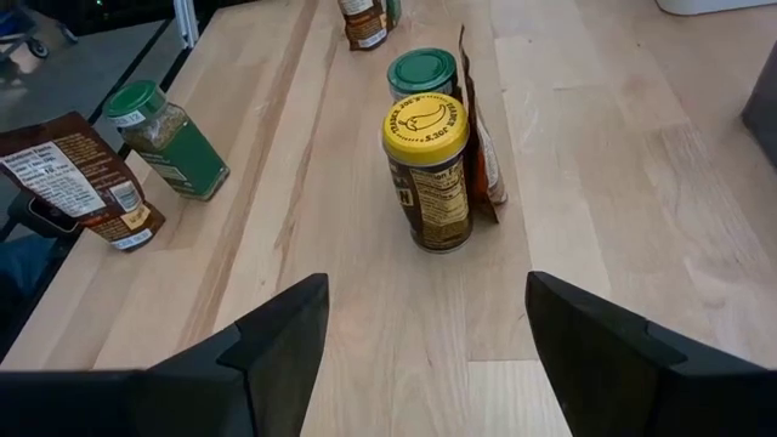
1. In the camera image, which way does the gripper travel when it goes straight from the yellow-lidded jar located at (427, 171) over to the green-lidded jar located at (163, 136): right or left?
Left.
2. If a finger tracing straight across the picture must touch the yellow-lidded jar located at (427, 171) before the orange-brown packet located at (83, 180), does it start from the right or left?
Right.
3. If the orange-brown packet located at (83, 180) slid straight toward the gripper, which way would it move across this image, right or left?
Right.
